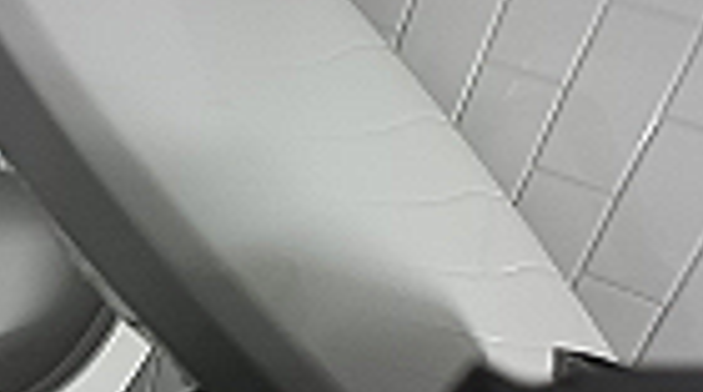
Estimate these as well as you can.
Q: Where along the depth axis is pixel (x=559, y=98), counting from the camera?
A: 389 mm
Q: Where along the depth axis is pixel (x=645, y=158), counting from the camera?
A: 380 mm
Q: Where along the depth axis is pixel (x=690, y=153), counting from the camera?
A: 371 mm
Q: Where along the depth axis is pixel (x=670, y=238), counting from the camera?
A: 389 mm
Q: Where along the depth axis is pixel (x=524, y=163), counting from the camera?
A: 409 mm
